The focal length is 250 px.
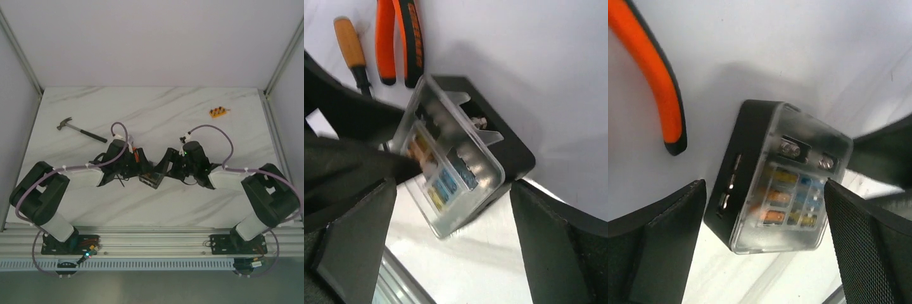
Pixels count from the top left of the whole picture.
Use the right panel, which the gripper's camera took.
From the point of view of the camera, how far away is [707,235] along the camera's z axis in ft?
0.540

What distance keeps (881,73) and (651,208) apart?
250 mm

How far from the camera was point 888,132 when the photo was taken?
187mm

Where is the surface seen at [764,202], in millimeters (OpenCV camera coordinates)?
(2, 29, 142)

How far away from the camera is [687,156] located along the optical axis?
0.143 m

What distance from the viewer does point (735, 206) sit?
0.139 meters

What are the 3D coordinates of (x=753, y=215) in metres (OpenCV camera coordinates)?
(-0.003, 0.036, 0.139)

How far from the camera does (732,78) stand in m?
0.149

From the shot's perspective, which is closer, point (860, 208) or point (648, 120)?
point (860, 208)

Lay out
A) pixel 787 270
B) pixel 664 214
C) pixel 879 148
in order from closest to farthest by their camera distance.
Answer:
pixel 664 214 < pixel 879 148 < pixel 787 270

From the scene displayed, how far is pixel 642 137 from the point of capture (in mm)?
126

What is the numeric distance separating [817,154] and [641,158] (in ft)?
0.341

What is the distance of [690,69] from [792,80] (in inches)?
3.02

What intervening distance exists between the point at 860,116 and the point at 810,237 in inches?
5.36

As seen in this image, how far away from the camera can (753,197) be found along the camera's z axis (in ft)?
0.448

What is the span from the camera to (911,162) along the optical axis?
0.196m

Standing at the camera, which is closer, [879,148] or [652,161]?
[652,161]
